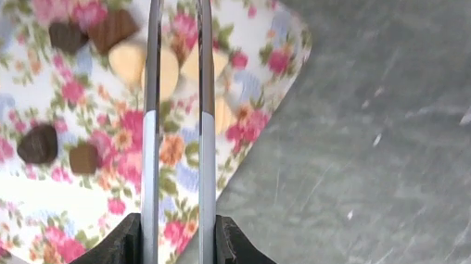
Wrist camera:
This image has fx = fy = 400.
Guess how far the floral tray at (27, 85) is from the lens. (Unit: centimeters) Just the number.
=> 31.6
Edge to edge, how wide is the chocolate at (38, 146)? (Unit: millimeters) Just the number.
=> 28
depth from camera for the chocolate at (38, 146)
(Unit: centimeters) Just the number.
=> 31.1
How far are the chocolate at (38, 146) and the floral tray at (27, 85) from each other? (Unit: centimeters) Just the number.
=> 5.0
